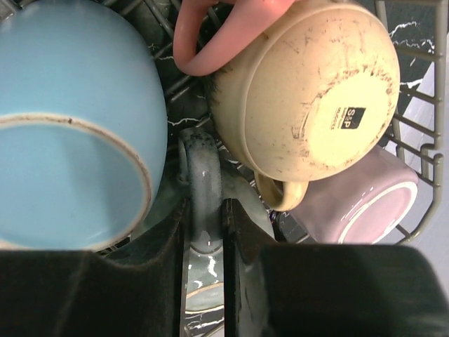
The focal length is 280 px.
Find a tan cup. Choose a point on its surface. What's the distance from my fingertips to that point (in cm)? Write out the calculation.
Where the fingertips would meet: at (210, 202), depth ≈ 14.9 cm
Tan cup: at (303, 103), depth ≈ 11.4 cm
Ahead = object depth − fingertip depth = 11.4 − 14.9 = -3.5 cm
Right of the fingertips ≈ 4.0 cm
Down from the fingertips ≈ -4.5 cm
Distance = √(ahead² + right² + down²) = √((-3.5)² + 4.0² + (-4.5)²) = 7.0 cm
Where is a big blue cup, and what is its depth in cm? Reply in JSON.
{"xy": [83, 116], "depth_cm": 7.3}
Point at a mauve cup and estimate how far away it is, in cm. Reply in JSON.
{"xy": [354, 206], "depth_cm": 17.3}
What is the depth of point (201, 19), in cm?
13.7
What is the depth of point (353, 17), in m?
0.112
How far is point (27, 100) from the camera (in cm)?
7.2
